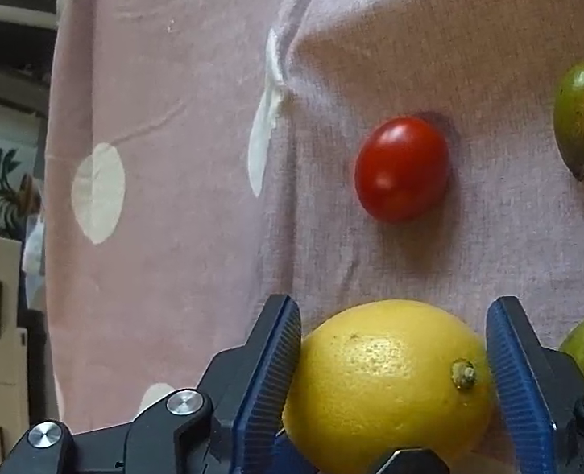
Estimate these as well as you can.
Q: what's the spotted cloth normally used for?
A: covering a table or bed
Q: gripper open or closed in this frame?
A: It's open, with its fingers spread on either side of a lemon.
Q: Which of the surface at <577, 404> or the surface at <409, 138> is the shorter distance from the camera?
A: The surface at <577, 404> is closer to the camera.
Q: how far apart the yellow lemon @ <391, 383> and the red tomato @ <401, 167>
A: It's about 6.4 cm.
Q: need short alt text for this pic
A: Gripper around a lemon, red tomato nearby
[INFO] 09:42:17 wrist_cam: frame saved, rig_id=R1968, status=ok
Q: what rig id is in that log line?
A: R1968
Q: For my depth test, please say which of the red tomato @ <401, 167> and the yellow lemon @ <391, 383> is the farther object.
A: The red tomato is the more distant one.
